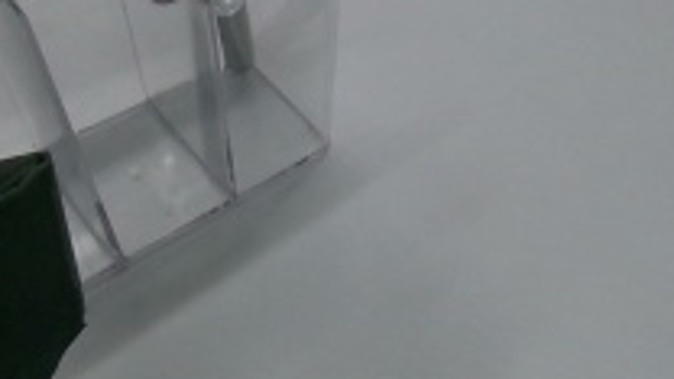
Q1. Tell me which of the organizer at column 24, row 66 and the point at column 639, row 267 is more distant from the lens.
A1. the point at column 639, row 267

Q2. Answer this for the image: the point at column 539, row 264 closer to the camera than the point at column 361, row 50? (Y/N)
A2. Y

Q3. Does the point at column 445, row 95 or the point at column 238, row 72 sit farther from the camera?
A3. the point at column 445, row 95

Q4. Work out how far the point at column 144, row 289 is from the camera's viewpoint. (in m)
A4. approx. 0.218 m

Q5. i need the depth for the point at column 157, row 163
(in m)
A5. approx. 0.241 m

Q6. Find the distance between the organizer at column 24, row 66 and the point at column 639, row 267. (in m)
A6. approx. 0.189 m

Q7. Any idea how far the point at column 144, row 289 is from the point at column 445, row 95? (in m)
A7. approx. 0.134 m

